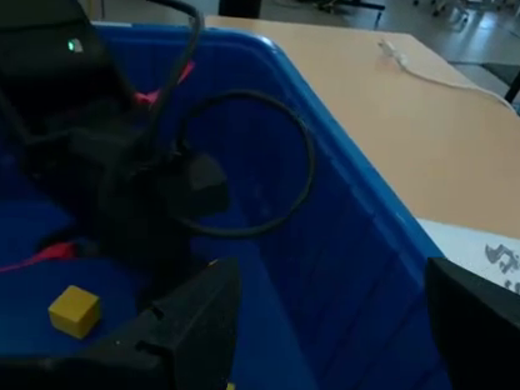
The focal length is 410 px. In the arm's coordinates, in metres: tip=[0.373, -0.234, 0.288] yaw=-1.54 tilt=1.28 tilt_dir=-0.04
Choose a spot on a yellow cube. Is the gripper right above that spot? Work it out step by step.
Yellow cube: at (75, 314)
Where the gripper would land: below the image
Offset right in the image ≈ -0.145 m
Offset up in the image ≈ 0.142 m
Image right, in the arm's axes = (cos(yaw), sin(yaw)) = (cos(-1.54), sin(-1.54)) = (0.031, -1.000)
Image up, in the arm's axes = (-sin(yaw), cos(yaw)) = (1.000, 0.031)
Move = offset right * image right + offset up * image up = -0.145 * (0.031, -1.000) + 0.142 * (1.000, 0.031) = (0.138, 0.149) m
Target = tip + move = (0.373, -0.234) + (0.138, 0.149) = (0.511, -0.085) m
Length of the move = sqrt(0.138^2 + 0.149^2) = 0.203 m
Lined up (within 0.02 m)? 0.203 >= 0.02, so no
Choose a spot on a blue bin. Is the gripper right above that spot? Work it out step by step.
Blue bin: at (339, 366)
Where the gripper would land: below the image
Offset right in the image ≈ 0.081 m
Offset up in the image ≈ 0.106 m
Image right, in the arm's axes = (cos(yaw), sin(yaw)) = (cos(-1.54), sin(-1.54)) = (0.031, -1.000)
Image up, in the arm's axes = (-sin(yaw), cos(yaw)) = (1.000, 0.031)
Move = offset right * image right + offset up * image up = 0.081 * (0.031, -1.000) + 0.106 * (1.000, 0.031) = (0.109, -0.078) m
Target = tip + move = (0.373, -0.234) + (0.109, -0.078) = (0.482, -0.312) m
Length of the move = sqrt(0.109^2 + (-0.078)^2) = 0.134 m
Lined up (within 0.02 m)? 0.134 >= 0.02, so no
